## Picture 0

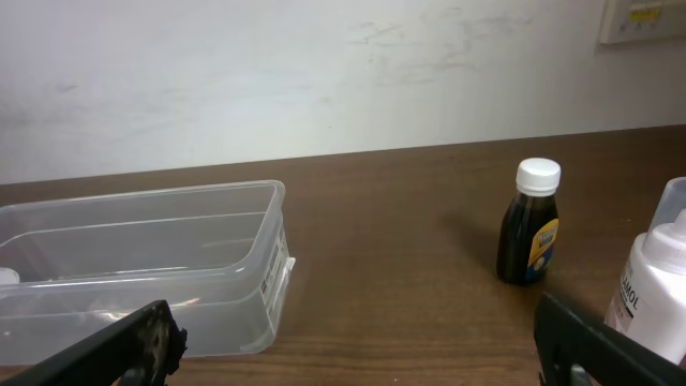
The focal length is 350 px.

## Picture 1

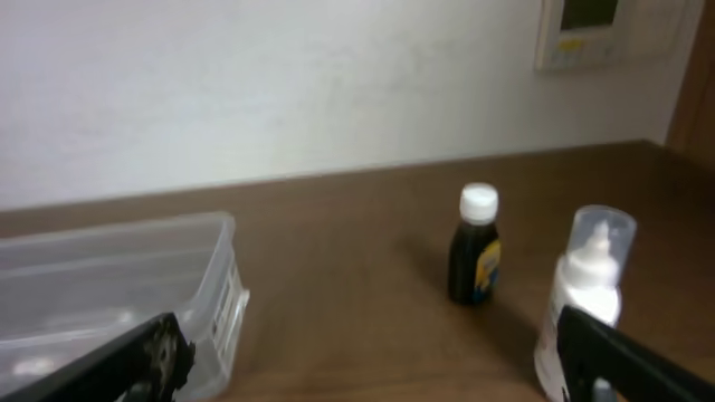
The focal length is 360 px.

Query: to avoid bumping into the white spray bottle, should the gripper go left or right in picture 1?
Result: Left
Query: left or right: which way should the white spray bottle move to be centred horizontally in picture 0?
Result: Left
